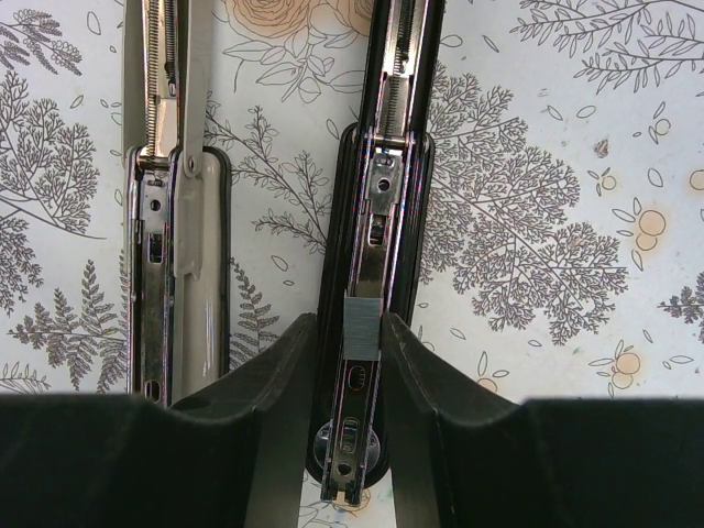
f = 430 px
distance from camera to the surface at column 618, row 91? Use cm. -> Maybe 16.6 centimeters.
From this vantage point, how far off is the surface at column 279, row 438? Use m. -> 0.074 meters from the camera.
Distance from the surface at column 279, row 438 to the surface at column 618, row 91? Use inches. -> It comes to 7.0 inches.
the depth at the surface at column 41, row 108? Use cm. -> About 17.9 centimeters from the camera.
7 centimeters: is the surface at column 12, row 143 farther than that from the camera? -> Yep.
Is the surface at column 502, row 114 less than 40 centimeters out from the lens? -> Yep.
